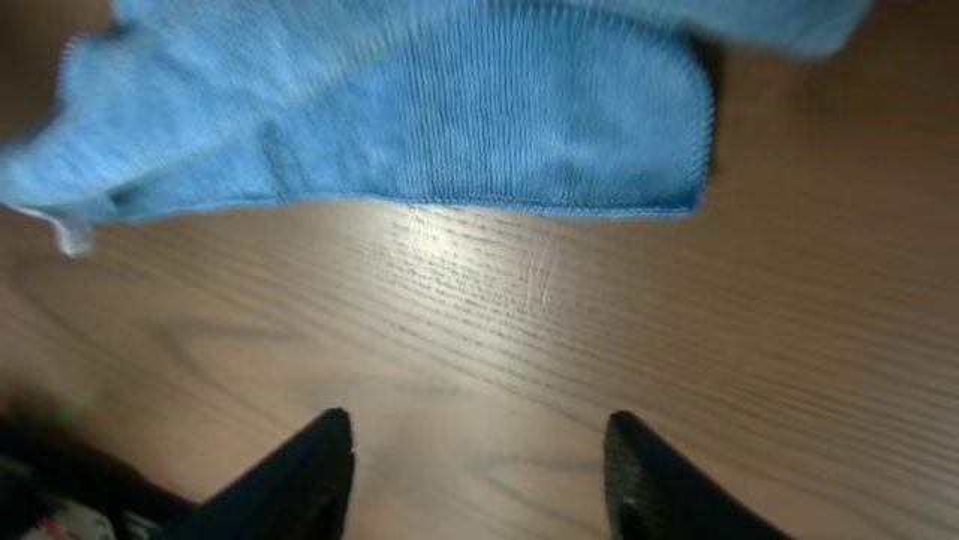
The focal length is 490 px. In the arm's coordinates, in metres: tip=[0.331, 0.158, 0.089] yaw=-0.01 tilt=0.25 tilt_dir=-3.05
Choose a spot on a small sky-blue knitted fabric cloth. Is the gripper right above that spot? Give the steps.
Small sky-blue knitted fabric cloth: pixel (528, 105)
Going straight down, the gripper lands at: (544, 246)
Error right in the image ≈ -0.009 m
Error up in the image ≈ 0.052 m
Image right, in the arm's axes = (cos(yaw), sin(yaw)) = (cos(-0.01), sin(-0.01)) = (1.000, -0.010)
Image up, in the arm's axes = (-sin(yaw), cos(yaw)) = (0.010, 1.000)
Move = error right × image right + error up × image up = -0.009 × (1.000, -0.010) + 0.052 × (0.010, 1.000) = (-0.008, 0.052) m
New position = tip + move = (0.331, 0.158) + (-0.008, 0.052) = (0.323, 0.210) m
Length of the move = √((-0.008)² + 0.052²) = 0.053 m
Lined up (within 0.02 m)? 0.053 ≥ 0.02, so no
